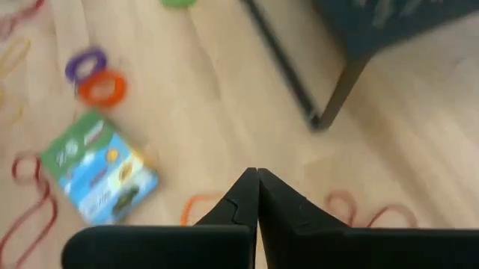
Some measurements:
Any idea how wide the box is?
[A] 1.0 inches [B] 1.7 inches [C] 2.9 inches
[C] 2.9 inches
